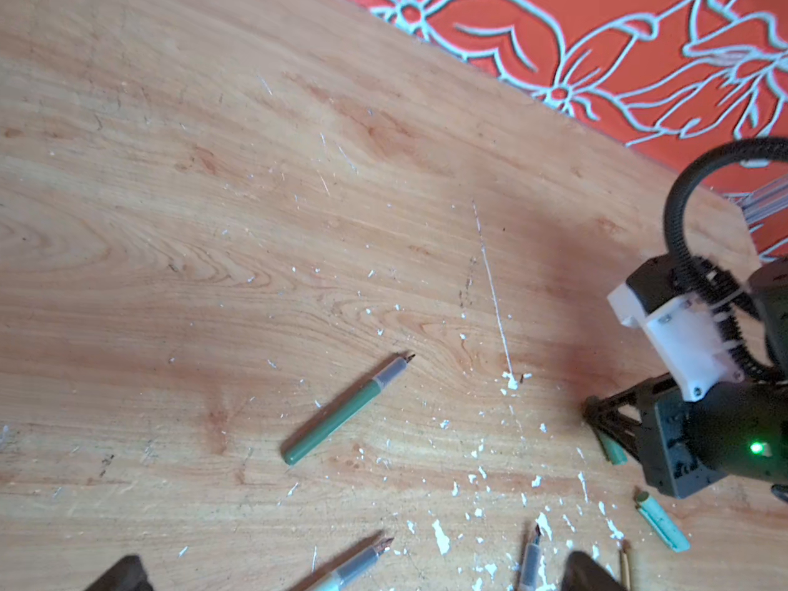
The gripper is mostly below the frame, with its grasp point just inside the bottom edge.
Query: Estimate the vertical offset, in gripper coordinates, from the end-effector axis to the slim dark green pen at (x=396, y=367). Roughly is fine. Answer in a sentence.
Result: The gripper's vertical error to the slim dark green pen at (x=396, y=367), expressed in its own frame, is 7 centimetres down.
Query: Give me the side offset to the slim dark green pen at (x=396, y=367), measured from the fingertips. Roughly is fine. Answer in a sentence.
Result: The lateral offset of the slim dark green pen from the gripper fingertips is 4 centimetres right.
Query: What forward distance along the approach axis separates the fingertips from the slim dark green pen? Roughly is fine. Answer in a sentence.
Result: Ignoring sideways offset, the slim dark green pen is ahead of the fingertips along the gripper's axis by 21 centimetres.
